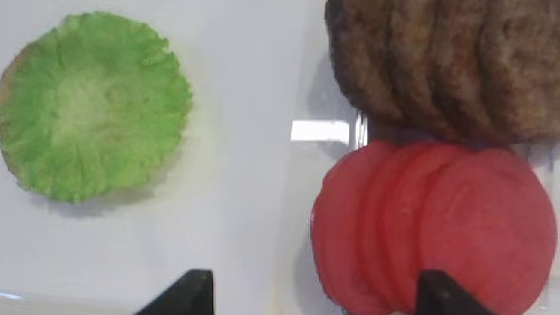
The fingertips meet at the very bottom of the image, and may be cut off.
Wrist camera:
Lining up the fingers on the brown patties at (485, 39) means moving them 7.1 cm to the right and 4.6 cm up.
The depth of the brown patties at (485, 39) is 22.7 cm.
